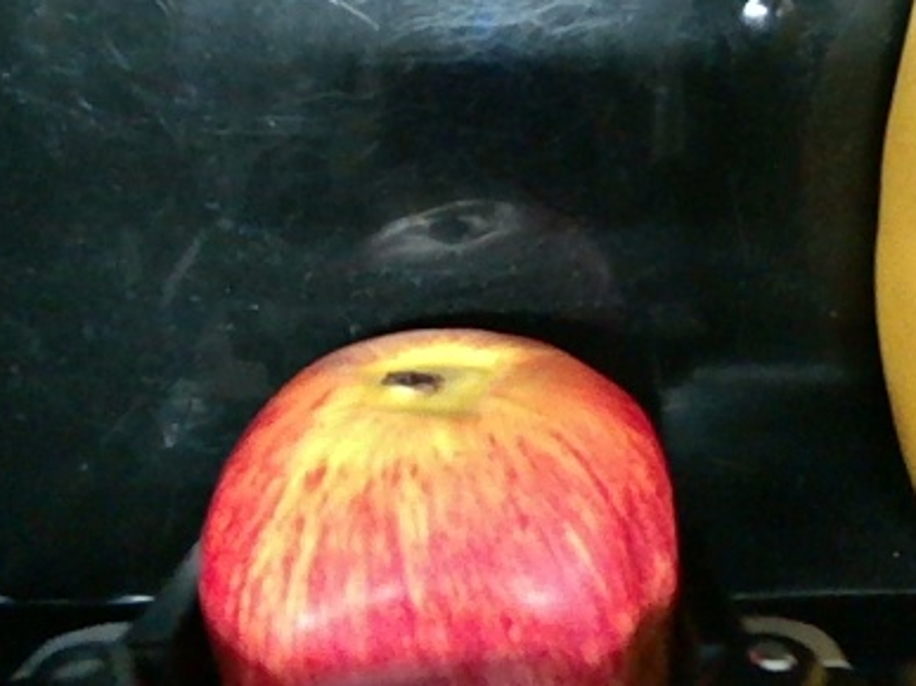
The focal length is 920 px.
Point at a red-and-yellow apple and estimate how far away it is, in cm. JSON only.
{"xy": [439, 535], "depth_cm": 11.2}
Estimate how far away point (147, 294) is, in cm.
15.7
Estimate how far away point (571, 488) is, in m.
0.119
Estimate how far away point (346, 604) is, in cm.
10.9
